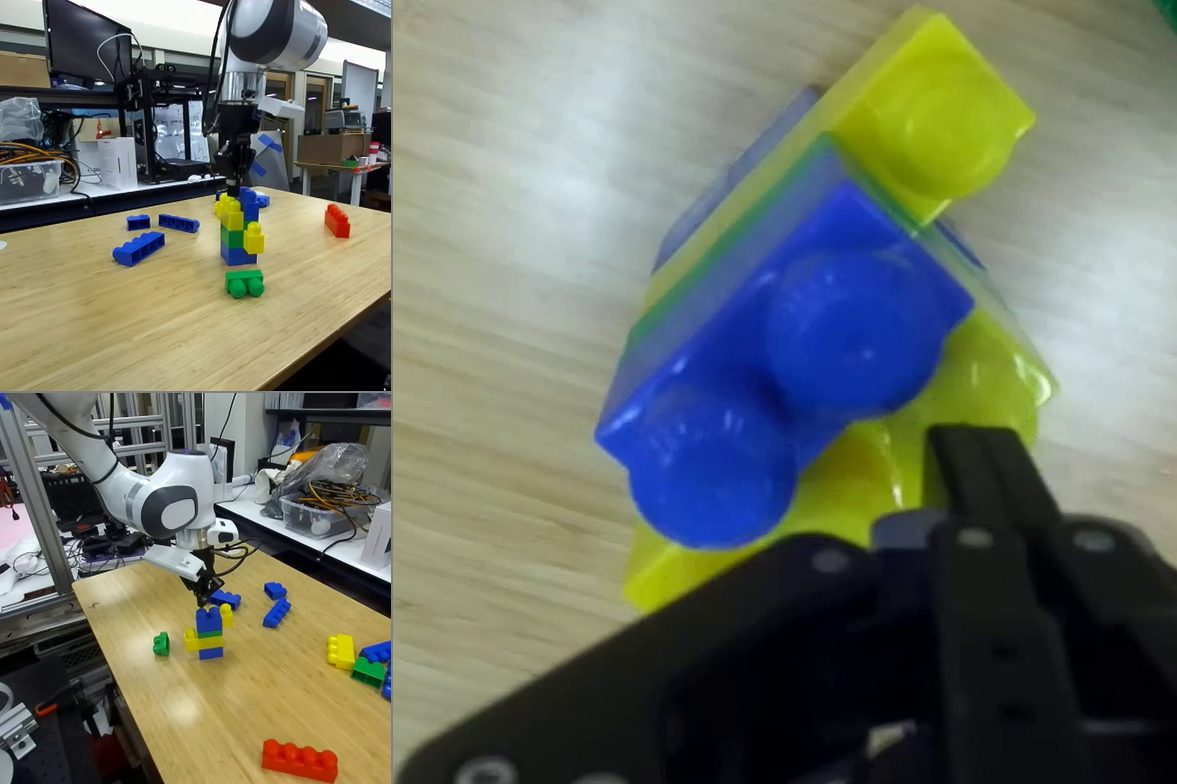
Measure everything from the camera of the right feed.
Operator: What's the distance to the point at (481, 246) from the camera position? No need to be exact. Reply in plain English.
Robot: Somewhere near 295 mm.
Operator: is the yellow block seen at (872, 479) behind the point at (449, 227) depth-wise
Return a boolean.
Robot: false
Operator: Distance of the point at (570, 54) from the lens? No need to be exact. Reply in plain English.
Robot: Maybe 273 mm.
